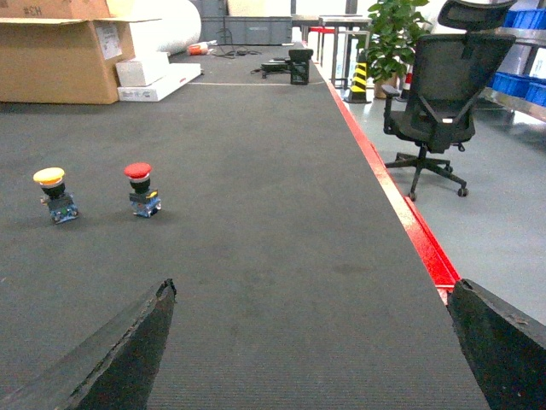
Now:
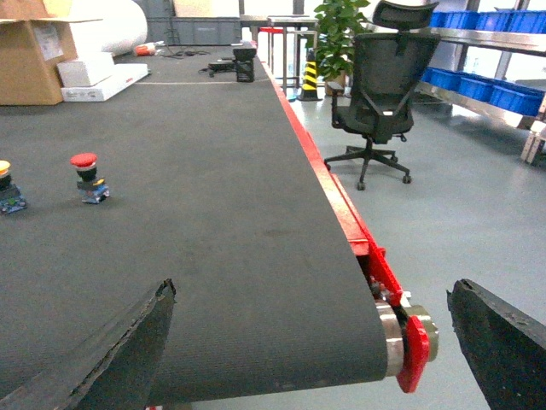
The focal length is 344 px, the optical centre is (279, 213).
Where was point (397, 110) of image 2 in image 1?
[458, 118]
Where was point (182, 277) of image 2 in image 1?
[241, 319]
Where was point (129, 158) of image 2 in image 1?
[182, 165]
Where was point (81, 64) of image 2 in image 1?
[138, 64]
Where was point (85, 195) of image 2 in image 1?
[137, 207]
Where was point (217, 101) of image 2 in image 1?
[271, 104]
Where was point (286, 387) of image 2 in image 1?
out of view
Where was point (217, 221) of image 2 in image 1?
[279, 248]
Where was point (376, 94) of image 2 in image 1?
[435, 99]
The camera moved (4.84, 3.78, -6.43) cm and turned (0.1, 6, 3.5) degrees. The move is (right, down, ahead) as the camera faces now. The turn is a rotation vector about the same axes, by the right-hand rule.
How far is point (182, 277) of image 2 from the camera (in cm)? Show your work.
Same point in image 1: (241, 319)
Lens distortion: small
Corrected for the turn = (241, 319) rotated by (-0.1, -6, -3.5) degrees = (211, 325)
Shift in y = 325 - 277 = 48 px
Pixels from centre = 325 - 213 = 112 px
Depth = (focal length * move down - pixels from centre * move ahead) / shift = (344 * 3.78 - 112 * (-6.43)) / 48 = (1300.32 - (-720.16)) / 48 = 2020.48 / 48 = 42.1 cm
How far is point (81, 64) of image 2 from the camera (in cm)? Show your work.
Same point in image 1: (138, 64)
Lens distortion: small
Corrected for the turn = (138, 64) rotated by (-0.1, -6, -3.5) degrees = (85, 67)
Shift in x = 85 - 81 = 4 px, too small to triangulate
Depth by eye ~ 112.5 cm
